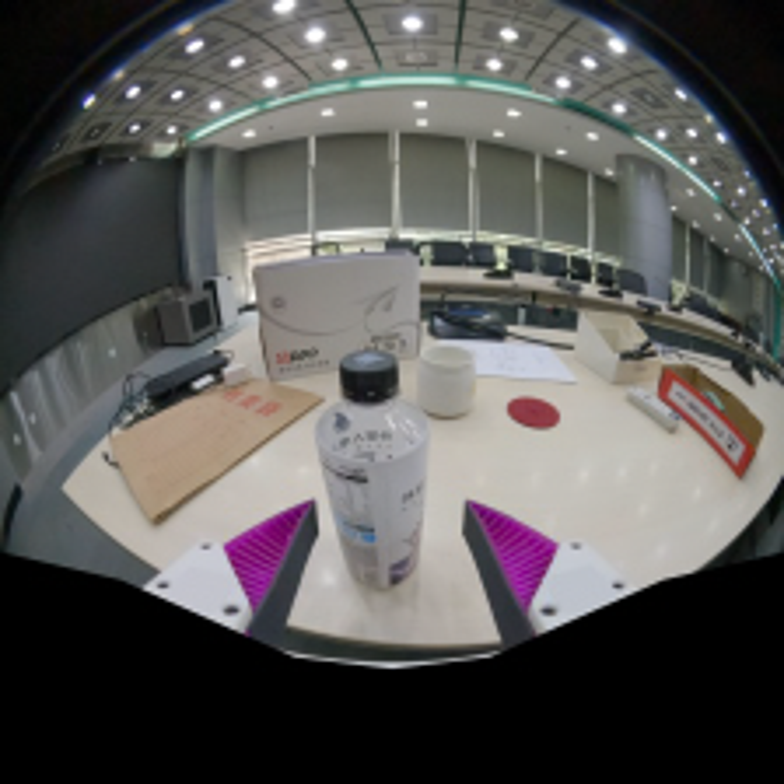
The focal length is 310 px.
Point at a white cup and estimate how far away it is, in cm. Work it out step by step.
Location: (446, 372)
Endpoints: (418, 381), (474, 381)
Apparent size = 474 - 418 = 56 px
True size ≈ 8.0 cm
Depth = focal length · true size / apparent size = 310 · 8.0 / 56 = 44.3 cm
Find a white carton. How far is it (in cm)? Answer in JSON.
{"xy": [316, 313], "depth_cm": 53.4}
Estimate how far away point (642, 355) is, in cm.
49.9
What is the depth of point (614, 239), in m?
4.741
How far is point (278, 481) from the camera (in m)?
0.332
